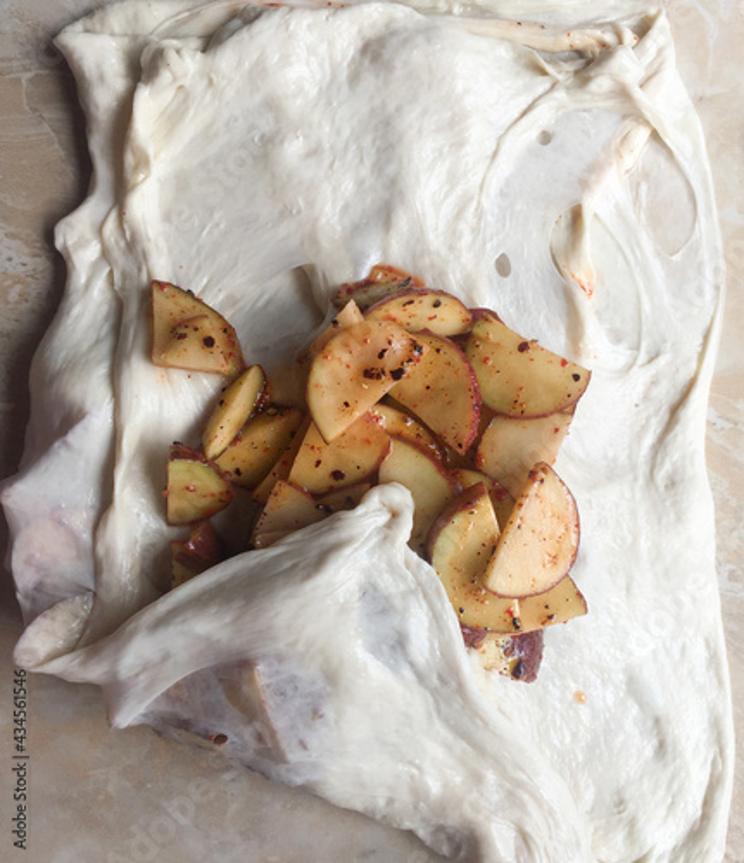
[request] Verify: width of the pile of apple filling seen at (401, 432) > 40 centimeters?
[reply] no
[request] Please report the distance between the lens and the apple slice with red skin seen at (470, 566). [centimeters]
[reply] 49.1 centimeters
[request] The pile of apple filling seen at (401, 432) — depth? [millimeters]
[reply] 497 millimeters
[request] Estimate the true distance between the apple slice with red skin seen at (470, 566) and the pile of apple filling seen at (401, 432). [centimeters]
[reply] 5.9 centimeters
